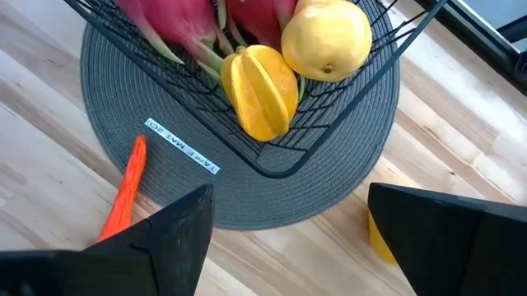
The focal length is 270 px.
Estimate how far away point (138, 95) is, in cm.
30.3
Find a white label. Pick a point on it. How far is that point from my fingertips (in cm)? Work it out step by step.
Where the fingertips would meet: pixel (294, 193), depth ≈ 10.9 cm
White label: pixel (182, 147), depth ≈ 30.6 cm
Forward = object depth − fingertip depth = 30.6 − 10.9 = 19.7 cm
Right of the fingertips ≈ -10.9 cm
Down from the fingertips ≈ -1.9 cm
Straight-line distance = √(forward² + right² + down²) = √(19.7² + (-10.9)² + (-1.9)²) = 22.6 cm
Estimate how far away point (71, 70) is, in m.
0.298
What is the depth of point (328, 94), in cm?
32.4
